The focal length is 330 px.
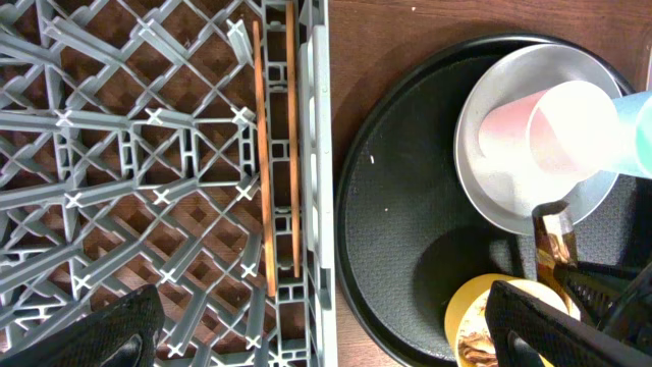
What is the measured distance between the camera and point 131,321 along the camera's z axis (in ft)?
0.27

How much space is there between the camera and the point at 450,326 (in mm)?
332

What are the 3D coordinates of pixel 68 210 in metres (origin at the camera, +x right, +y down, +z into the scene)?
(-0.220, 0.022, 0.278)

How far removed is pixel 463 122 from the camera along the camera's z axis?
0.32m

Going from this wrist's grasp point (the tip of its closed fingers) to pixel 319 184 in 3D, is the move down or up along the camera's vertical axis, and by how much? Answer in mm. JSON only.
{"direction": "up", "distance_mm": 34}

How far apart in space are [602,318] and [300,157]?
27.8 centimetres

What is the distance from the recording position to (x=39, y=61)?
254mm

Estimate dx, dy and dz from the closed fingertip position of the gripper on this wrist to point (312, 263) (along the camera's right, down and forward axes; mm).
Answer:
(-11, 32, 181)

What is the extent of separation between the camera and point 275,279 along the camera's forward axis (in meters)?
0.28

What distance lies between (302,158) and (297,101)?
50mm

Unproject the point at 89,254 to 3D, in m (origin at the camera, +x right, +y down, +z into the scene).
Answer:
(-0.215, 0.063, 0.296)

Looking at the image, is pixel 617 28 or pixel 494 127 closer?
pixel 494 127

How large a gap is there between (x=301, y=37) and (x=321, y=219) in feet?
0.54

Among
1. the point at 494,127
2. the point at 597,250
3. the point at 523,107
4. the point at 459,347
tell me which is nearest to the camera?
the point at 523,107

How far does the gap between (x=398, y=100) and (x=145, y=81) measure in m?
0.23

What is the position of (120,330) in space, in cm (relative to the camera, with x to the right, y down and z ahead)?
(-4.8, 3.4, 7.6)

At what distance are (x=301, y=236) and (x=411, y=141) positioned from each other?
14.1 centimetres

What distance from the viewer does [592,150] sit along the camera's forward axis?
0.26 meters

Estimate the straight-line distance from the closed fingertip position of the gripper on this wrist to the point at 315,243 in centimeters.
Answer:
15.0

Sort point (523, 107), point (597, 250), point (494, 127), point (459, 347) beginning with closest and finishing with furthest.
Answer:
point (523, 107) < point (494, 127) < point (459, 347) < point (597, 250)

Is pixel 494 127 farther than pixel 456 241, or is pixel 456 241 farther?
pixel 456 241

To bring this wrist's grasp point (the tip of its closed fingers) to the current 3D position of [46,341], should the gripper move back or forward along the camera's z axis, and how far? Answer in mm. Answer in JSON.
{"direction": "back", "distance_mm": 32}

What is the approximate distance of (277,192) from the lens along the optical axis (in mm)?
307

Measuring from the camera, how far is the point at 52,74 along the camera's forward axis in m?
0.27

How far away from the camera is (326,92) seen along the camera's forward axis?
213mm

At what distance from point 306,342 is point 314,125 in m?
0.23

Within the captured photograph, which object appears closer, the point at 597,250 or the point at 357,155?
the point at 357,155
